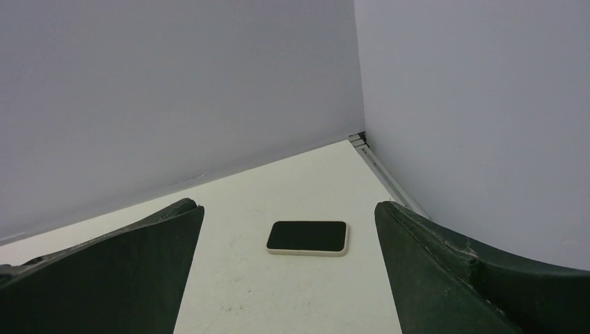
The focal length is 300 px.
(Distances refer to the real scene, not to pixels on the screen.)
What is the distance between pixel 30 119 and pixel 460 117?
849mm

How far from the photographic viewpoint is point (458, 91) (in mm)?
413

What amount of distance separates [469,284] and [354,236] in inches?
19.45

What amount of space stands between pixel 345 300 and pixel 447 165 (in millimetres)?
268

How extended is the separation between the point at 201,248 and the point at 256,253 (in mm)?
124

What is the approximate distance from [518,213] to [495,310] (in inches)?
15.07

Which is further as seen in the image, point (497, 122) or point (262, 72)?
point (262, 72)

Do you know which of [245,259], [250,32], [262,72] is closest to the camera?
[245,259]

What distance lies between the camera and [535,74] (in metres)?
0.294

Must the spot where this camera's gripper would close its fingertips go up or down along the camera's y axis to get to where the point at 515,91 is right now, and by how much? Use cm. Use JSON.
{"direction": "up", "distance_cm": 9.9}

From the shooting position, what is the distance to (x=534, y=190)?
0.332 meters

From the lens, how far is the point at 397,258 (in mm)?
118

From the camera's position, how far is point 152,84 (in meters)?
0.671

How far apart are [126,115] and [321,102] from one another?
1.548 ft

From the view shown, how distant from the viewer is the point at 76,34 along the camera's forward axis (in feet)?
1.933

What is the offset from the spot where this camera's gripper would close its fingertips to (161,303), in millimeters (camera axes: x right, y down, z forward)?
(-43, 30, -43)

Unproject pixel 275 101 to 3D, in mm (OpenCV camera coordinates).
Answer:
(-42, -161, 755)

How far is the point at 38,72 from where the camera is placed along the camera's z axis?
2.007 feet

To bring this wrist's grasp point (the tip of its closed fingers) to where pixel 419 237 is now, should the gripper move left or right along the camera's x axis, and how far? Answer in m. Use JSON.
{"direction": "right", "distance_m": 0.045}

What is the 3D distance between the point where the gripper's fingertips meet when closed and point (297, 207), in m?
0.503

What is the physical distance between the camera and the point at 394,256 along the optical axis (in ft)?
0.400

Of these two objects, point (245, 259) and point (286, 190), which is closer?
point (245, 259)

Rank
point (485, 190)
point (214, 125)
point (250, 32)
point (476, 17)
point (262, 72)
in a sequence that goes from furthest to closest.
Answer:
point (214, 125), point (262, 72), point (250, 32), point (485, 190), point (476, 17)

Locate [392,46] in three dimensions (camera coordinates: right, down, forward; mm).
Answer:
(186, -224, 559)

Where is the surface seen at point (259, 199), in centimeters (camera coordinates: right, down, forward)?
(-7.7, 7.5, 69.7)

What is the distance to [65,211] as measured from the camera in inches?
31.56
